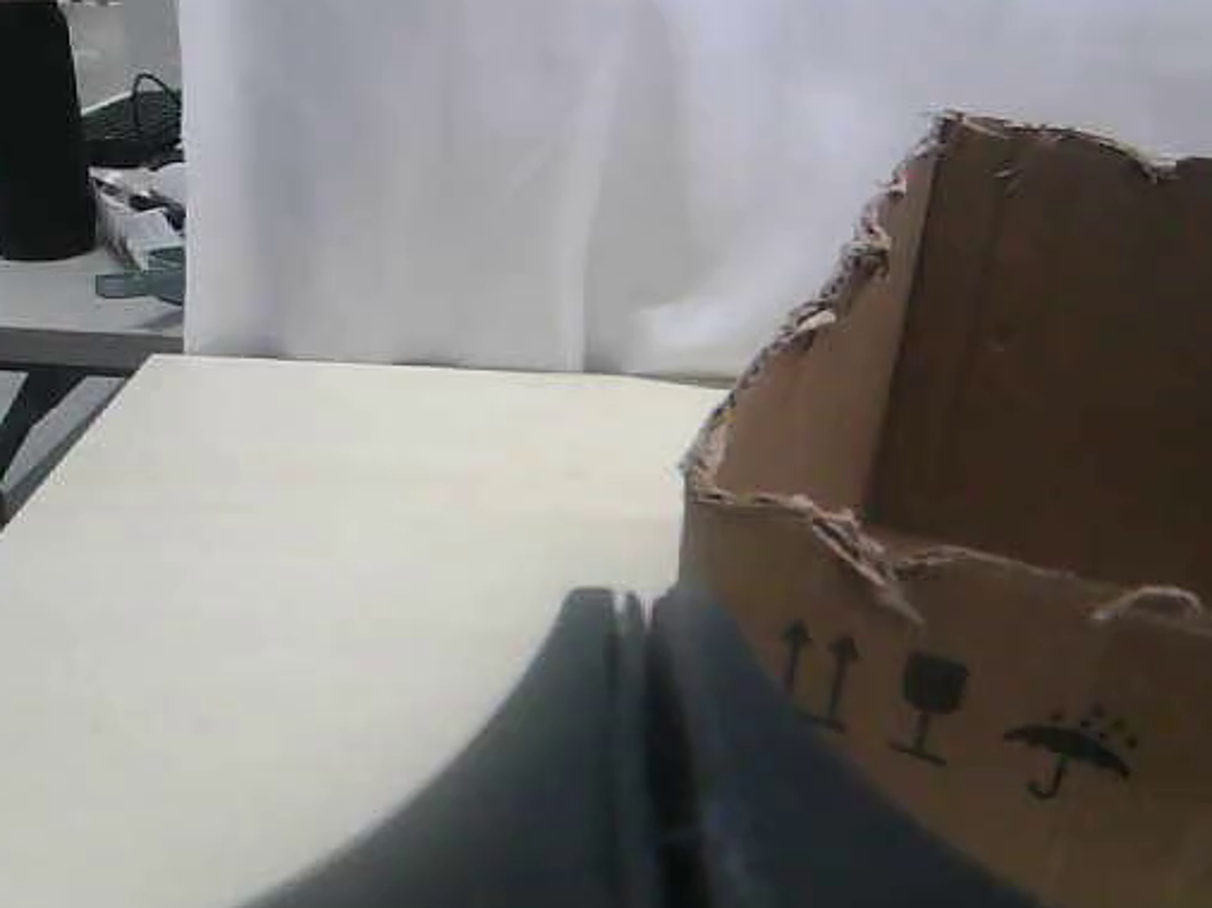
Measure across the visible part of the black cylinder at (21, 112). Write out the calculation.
Physical span: about 18.2 cm
Edge pixels: (5, 3), (43, 258)
Apparent span = sqrt((43 - 5)^2 + (258 - 3)^2) = 258 px
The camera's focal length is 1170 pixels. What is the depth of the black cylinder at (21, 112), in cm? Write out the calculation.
Depth = focal length * physical span / apparent span = 1170 * 18.2 / 258 = 82.5 cm
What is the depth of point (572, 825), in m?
0.072
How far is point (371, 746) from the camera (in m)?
0.426
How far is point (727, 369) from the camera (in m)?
0.717
